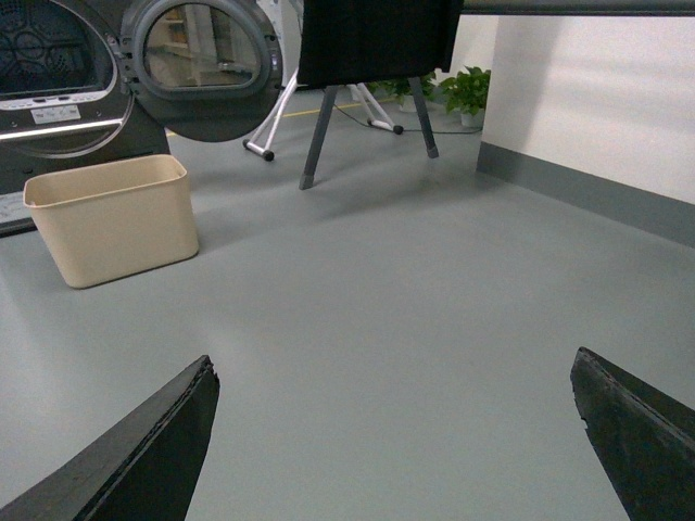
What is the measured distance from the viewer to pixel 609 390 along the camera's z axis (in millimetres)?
85

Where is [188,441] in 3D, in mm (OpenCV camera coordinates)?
(-32, 35, 85)

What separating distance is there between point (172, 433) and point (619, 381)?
0.283ft

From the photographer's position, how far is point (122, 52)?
122.6cm

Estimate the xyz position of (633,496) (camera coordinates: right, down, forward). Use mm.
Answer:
(54, 43, 80)

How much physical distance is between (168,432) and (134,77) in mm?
1439

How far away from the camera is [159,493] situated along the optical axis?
2.98 inches

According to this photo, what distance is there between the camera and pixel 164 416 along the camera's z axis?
78 millimetres

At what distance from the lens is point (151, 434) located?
0.242 feet

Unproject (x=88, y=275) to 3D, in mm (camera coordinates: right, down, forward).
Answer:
(-639, 23, 1058)

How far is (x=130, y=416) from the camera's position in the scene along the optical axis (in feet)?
0.258

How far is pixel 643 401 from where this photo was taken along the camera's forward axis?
0.078 metres

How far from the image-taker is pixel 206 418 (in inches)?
3.69

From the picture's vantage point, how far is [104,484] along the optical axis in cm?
6.3
